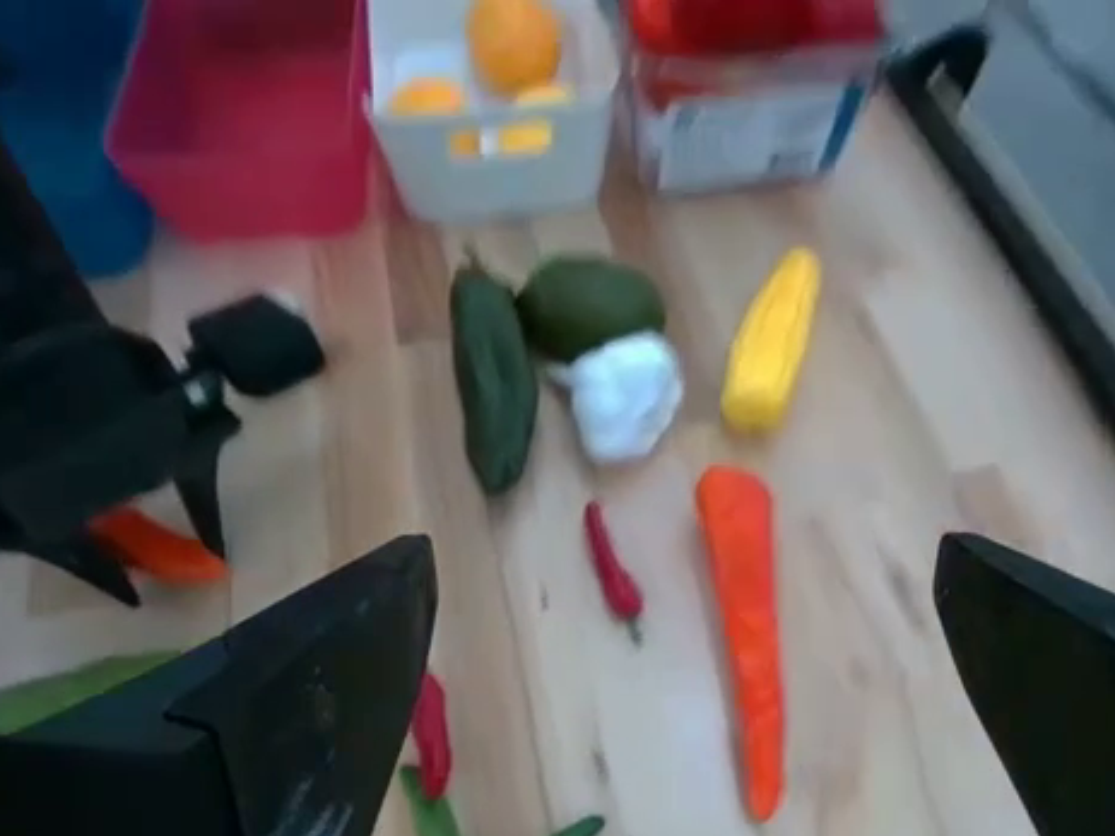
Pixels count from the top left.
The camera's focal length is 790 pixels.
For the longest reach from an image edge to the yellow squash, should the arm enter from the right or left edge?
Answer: left
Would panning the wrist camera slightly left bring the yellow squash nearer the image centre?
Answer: no
